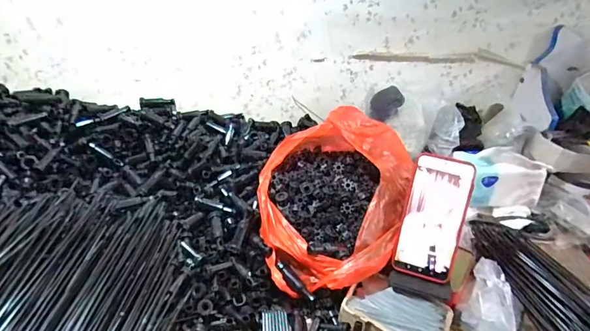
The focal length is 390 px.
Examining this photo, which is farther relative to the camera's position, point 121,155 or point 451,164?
point 121,155

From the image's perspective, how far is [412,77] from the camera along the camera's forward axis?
0.839 metres

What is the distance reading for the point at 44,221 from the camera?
0.494 m

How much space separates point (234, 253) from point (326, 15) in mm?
485

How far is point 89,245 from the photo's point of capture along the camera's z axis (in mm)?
497

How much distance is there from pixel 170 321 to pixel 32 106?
50.0cm

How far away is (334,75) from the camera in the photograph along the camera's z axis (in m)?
0.818

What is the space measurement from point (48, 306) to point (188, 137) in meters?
0.369

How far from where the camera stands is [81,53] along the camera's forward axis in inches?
28.74

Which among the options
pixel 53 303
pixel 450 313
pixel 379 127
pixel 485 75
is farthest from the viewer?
pixel 485 75

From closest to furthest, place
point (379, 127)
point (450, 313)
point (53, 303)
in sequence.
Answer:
point (53, 303), point (450, 313), point (379, 127)

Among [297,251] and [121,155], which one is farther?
[121,155]

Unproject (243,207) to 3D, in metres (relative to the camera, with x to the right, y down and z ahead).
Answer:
(-0.078, 0.063, 0.581)

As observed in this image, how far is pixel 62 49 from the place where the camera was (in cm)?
72.2

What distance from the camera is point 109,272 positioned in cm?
47.7

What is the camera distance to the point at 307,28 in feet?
2.492

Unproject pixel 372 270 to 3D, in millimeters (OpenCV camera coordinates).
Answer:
(103, 140, 512)

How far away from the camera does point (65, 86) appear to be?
755 mm

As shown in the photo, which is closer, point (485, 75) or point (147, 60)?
point (147, 60)

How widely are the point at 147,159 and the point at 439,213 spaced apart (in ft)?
1.678

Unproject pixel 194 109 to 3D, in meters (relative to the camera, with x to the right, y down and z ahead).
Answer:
(-0.210, -0.116, 0.803)

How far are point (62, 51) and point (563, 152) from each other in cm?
96.1

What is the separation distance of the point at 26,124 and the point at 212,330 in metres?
0.505
